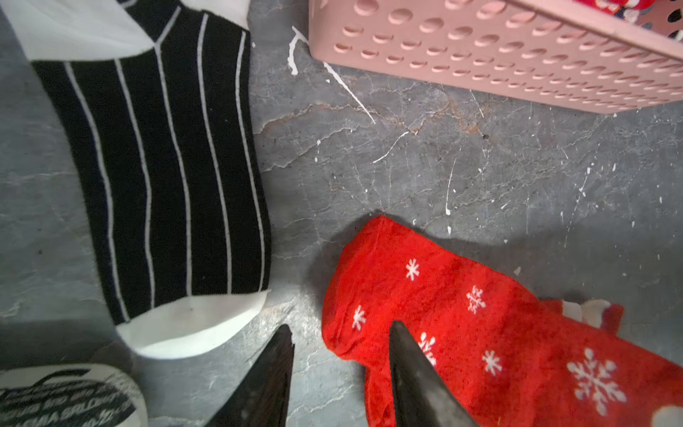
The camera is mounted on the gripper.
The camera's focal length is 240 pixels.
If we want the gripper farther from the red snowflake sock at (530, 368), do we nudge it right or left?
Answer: left
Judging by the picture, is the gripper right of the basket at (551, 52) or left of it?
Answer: left
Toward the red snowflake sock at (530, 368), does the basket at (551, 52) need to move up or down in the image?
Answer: down
